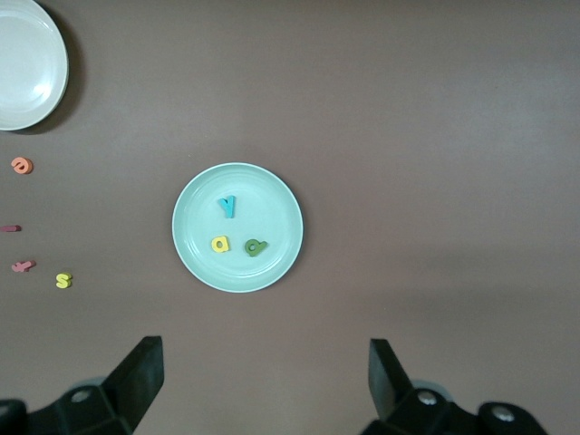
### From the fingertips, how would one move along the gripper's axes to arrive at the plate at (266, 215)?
left by 2.5 cm, up by 2.1 cm, forward by 38.7 cm

